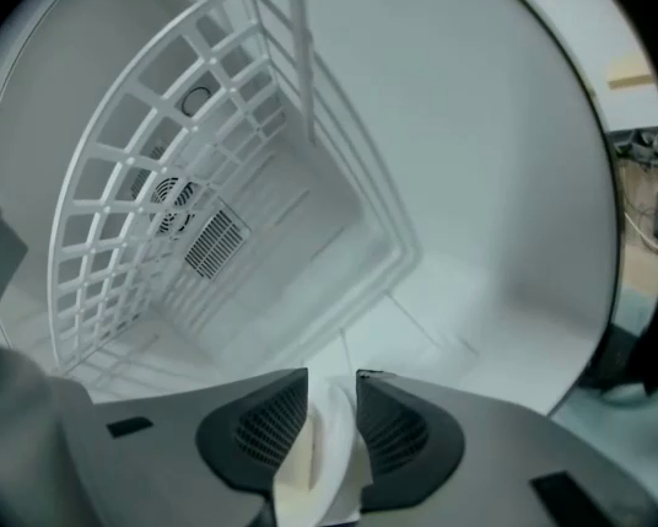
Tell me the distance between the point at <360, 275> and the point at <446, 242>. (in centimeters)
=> Approximately 11.3 centimetres
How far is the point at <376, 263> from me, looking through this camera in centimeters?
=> Approximately 21.2 centimetres
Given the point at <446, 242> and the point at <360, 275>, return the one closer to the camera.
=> The point at <446, 242>
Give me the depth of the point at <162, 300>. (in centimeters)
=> Approximately 21.1 centimetres
